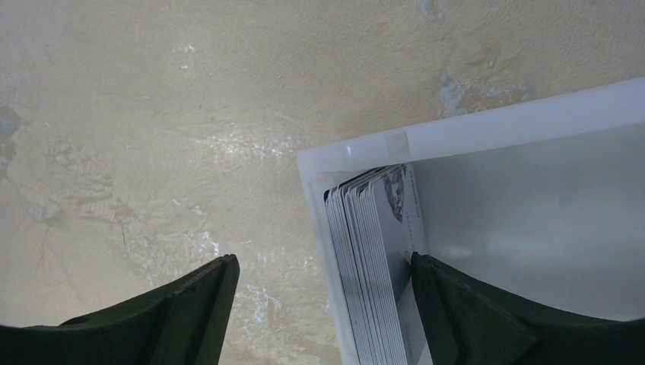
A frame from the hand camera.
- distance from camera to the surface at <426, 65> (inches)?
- about 6.4 in
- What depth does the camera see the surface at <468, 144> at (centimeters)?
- about 16.5 cm
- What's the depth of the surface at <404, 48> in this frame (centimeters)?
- about 16.5 cm
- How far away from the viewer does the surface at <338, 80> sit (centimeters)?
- about 17.9 cm
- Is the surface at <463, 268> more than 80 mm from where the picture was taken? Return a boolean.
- true
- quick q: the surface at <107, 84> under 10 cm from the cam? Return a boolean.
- false
